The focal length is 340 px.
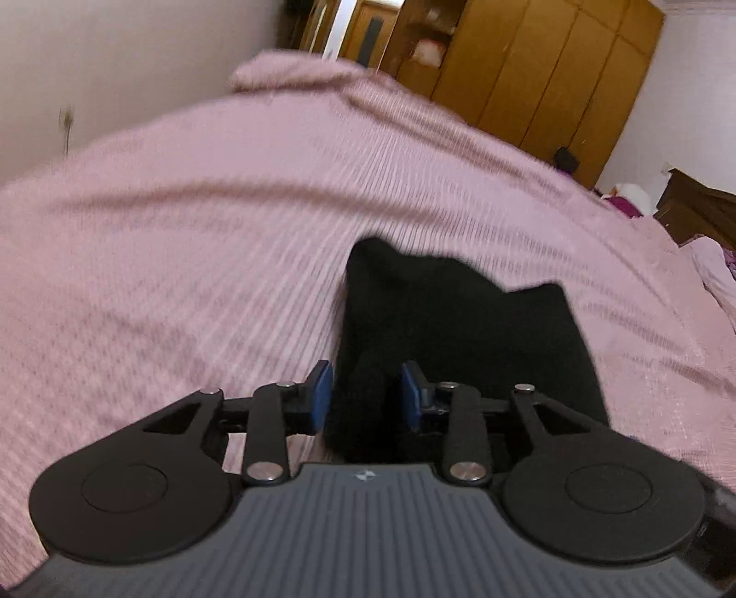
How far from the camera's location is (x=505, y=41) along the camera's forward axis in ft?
6.45

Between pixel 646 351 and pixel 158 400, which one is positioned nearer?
pixel 158 400

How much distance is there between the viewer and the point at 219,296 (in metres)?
0.24

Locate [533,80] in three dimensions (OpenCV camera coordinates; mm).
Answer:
(1297, -1641, 2095)

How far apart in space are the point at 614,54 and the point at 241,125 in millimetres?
3024

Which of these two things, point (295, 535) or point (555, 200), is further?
point (555, 200)

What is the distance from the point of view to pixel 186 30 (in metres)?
1.31

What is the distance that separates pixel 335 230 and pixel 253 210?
0.293 ft

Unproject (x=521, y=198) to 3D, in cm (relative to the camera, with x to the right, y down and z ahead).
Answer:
(37.4, -22.5, 75.7)

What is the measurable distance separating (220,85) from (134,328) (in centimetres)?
243.7

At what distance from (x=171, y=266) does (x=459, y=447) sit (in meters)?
0.26

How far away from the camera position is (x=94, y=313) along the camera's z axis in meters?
0.19

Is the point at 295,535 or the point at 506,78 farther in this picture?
the point at 506,78

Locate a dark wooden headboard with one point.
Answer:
(699,212)

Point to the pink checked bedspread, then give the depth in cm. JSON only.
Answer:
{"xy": [184, 230], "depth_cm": 28.4}

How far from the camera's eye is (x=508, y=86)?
2177 millimetres

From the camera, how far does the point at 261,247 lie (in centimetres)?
30.1

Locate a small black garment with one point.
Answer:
(460, 331)

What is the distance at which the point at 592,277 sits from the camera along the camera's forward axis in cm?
52.5

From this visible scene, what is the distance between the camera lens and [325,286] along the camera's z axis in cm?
28.8
